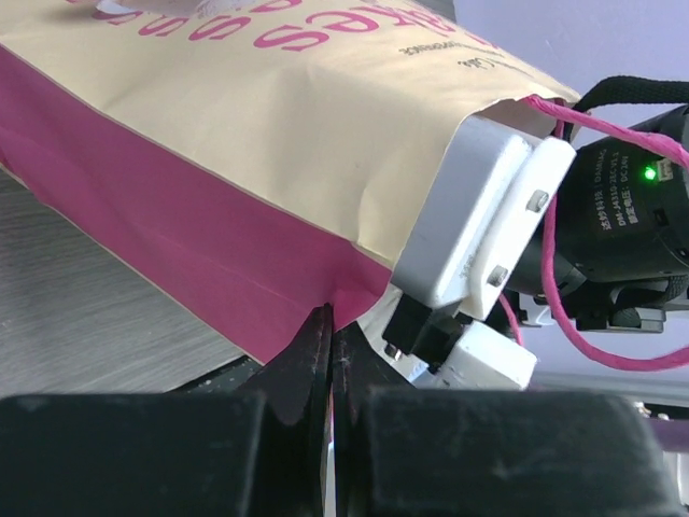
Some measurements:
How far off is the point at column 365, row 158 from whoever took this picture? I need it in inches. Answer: 4.7
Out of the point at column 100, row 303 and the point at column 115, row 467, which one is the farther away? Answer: point at column 100, row 303
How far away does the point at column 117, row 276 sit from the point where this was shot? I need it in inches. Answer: 12.8
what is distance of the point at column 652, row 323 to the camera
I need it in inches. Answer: 9.2
